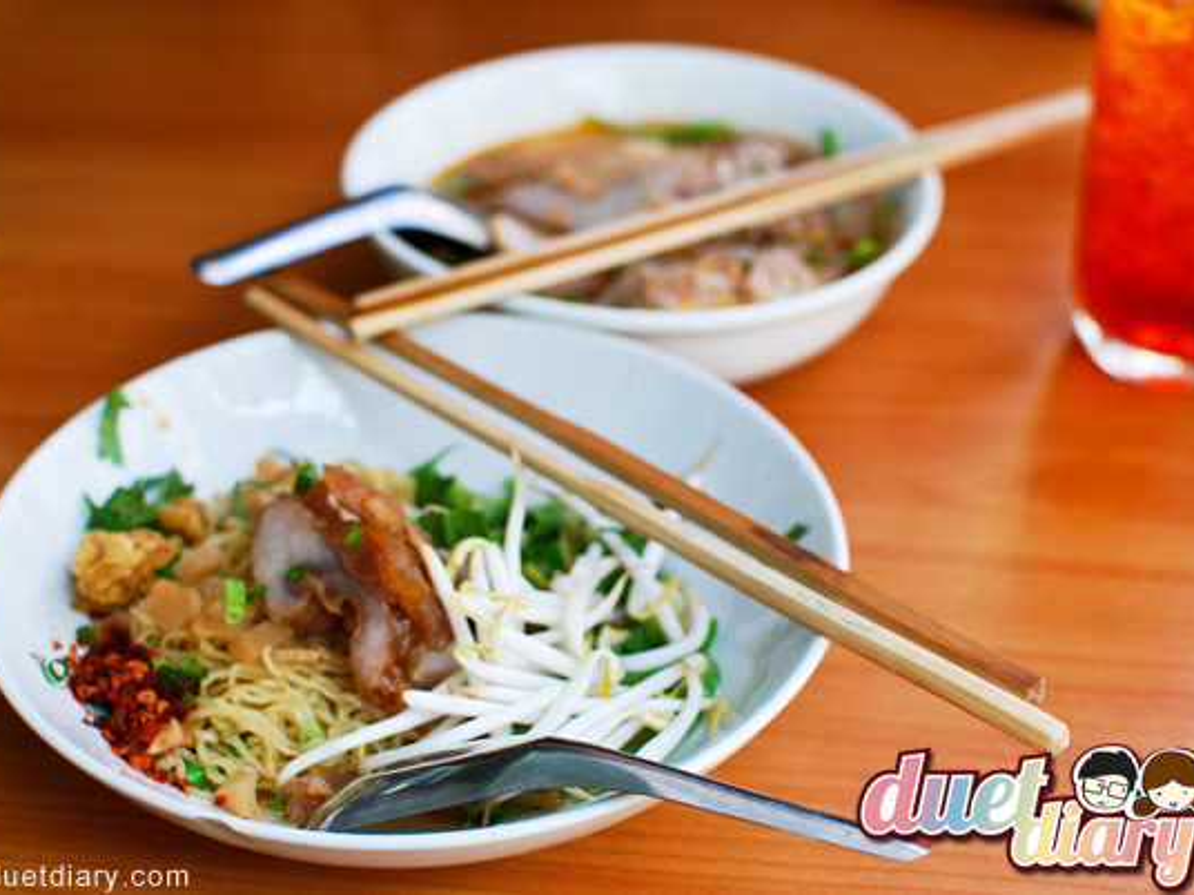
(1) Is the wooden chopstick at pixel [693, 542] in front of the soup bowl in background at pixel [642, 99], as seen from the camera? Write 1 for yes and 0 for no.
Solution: 1
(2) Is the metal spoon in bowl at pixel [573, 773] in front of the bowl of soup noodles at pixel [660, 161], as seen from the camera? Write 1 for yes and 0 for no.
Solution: 1
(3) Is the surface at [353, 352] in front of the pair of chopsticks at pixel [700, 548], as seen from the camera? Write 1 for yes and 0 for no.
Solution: 0
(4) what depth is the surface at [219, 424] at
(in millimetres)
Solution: 526 millimetres
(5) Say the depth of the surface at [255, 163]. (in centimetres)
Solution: 71.5 centimetres
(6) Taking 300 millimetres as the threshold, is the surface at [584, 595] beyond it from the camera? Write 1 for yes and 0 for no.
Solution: 1
